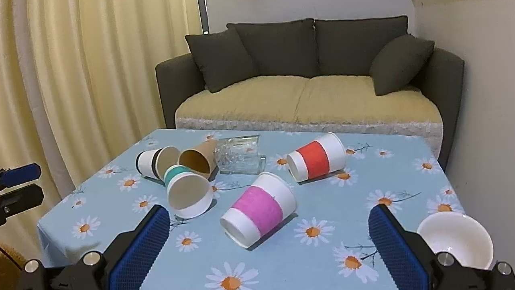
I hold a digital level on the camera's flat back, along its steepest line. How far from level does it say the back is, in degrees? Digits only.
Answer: 64
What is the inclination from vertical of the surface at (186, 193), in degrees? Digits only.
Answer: 9
